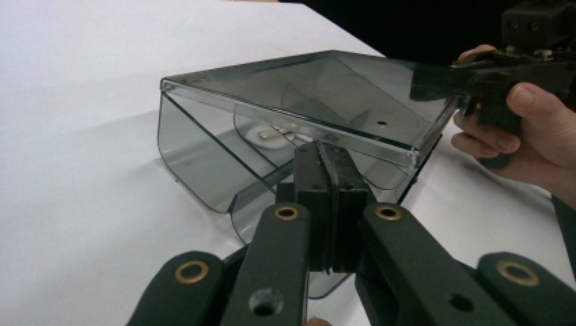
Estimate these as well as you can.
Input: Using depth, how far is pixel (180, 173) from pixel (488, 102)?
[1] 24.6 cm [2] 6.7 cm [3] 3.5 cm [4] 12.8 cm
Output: [1]
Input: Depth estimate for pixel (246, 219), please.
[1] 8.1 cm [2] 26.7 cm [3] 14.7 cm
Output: [3]
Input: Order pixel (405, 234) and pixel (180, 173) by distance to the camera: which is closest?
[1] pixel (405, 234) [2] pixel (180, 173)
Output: [1]
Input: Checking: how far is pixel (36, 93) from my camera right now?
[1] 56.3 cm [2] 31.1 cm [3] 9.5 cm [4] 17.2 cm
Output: [4]
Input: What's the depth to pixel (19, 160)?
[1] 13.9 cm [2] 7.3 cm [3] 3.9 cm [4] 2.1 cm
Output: [1]
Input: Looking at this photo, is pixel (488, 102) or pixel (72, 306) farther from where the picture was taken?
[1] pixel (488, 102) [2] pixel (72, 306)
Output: [1]
